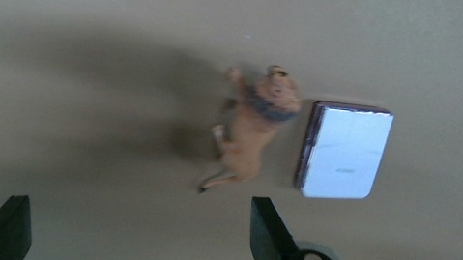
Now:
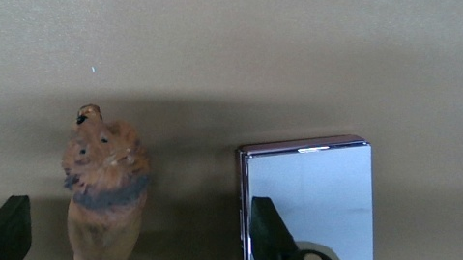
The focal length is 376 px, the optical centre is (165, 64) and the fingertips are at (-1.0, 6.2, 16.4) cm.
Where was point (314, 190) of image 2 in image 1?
[355, 135]
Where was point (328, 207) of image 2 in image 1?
[359, 146]
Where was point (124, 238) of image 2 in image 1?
[271, 140]
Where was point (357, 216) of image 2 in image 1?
[373, 155]
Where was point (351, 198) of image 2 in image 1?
[373, 144]
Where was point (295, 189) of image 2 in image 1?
[345, 133]
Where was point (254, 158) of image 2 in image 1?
[328, 110]
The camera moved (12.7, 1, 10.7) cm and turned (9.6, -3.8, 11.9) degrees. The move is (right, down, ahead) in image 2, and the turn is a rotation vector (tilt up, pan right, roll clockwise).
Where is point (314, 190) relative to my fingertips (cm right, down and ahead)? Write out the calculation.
Match in image 1: (355, 135)
Lens distortion: small
With the camera's turn undone = (355, 135) rotated by (-9.6, 3.8, -11.9) degrees = (414, 159)
Disparity in x = 414 - 314 = 100 px
Pixels from centre = 414 - 165 = 249 px
Depth = (focal length * move right - pixels from centre * move ahead) / disparity = (376 * 12.7 - 249 * 10.7) / 100 = (4775.2 - 2664.3) / 100 = 2110.9 / 100 = 21.1 cm
Right of the camera = (x - centre x) * depth / focal length = (314 - 165) * 21.1 / 376 = 8.4 cm
Down from the camera = (y - centre y) * depth / focal length = (190 - 64) * 21.1 / 376 = 7.1 cm
From the fingertips = (right, down, depth) - fingertips = (8.4, 7.1, 21.1) - (-1.0, 6.2, 16.4) = (9.4, 0.9, 4.7) cm
Between the fingers? no
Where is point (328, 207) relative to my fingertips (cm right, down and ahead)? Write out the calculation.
Match in image 1: (359, 146)
Lens distortion: small
With the camera's turn undone = (359, 146) rotated by (-9.6, 3.8, -11.9) degrees = (422, 170)
Disparity in x = 422 - 328 = 94 px
Pixels from centre = 422 - 165 = 257 px
Depth = (focal length * move right - pixels from centre * move ahead) / disparity = (376 * 12.7 - 257 * 10.7) / 94 = (4775.2 - 2749.9) / 94 = 2025.3 / 94 = 21.5 cm
Right of the camera = (x - centre x) * depth / focal length = (328 - 165) * 21.5 / 376 = 9.3 cm
Down from the camera = (y - centre y) * depth / focal length = (207 - 64) * 21.5 / 376 = 8.2 cm
From the fingertips = (right, down, depth) - fingertips = (9.3, 8.2, 21.5) - (-1.0, 6.2, 16.4) = (10.3, 2.0, 5.1) cm
Between the fingers? no
